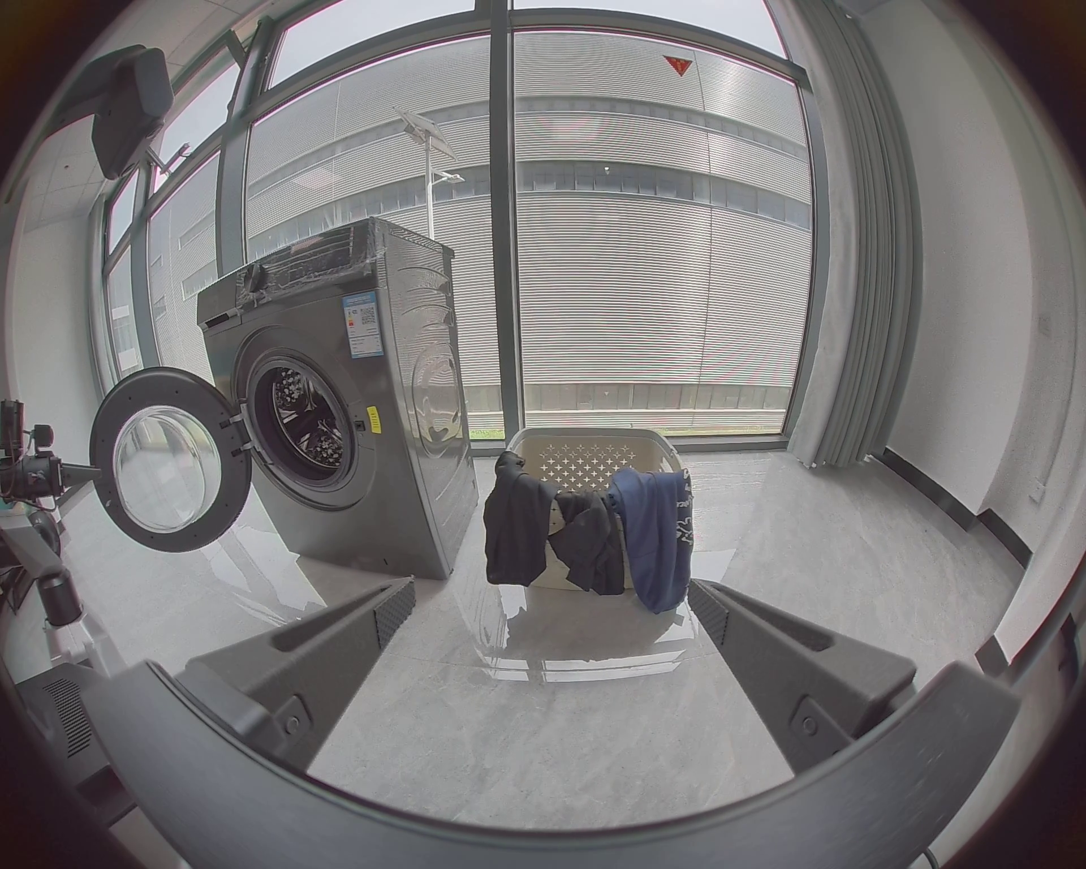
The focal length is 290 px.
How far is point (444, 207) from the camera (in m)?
0.96
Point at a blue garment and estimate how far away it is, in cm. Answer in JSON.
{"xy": [654, 505], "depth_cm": 51.8}
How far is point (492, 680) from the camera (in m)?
0.49
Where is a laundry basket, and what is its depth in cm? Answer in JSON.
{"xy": [578, 460], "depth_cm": 80.6}
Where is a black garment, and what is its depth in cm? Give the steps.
Position in the image: (518, 505)
Endpoints: (483, 514), (549, 524)
Size in pixels = sqrt((549 - 483)^2 + (524 - 514)^2) = 67 px
True size ≈ 13.4 cm
Distance from the camera = focal length * true size / size in pixels = 290 * 13.4 / 67 = 58.0 cm
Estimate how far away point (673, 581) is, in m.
0.56
